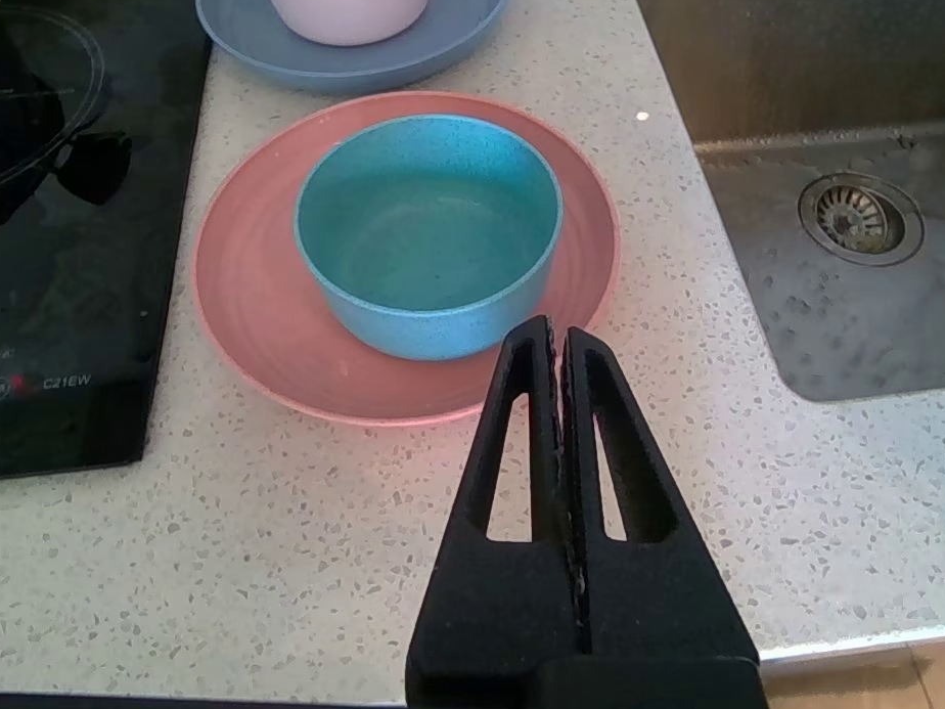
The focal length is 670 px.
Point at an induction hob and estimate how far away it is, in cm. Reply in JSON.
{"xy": [17, 100], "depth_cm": 40.1}
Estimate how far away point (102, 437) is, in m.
0.287
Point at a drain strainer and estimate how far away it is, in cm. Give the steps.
Pixel: (858, 213)
Opposite edges: (804, 190), (918, 247)
Size in pixels = sqrt((918 - 804)^2 + (247 - 190)^2) = 127 px
True size ≈ 11.1 cm
Depth = focal length * true size / size in pixels = 670 * 11.1 / 127 = 58.6 cm
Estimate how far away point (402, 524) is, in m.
0.278
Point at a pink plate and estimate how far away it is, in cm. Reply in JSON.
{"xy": [300, 356], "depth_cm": 27.7}
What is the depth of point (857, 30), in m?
0.565
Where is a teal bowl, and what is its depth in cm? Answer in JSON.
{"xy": [426, 221], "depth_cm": 31.5}
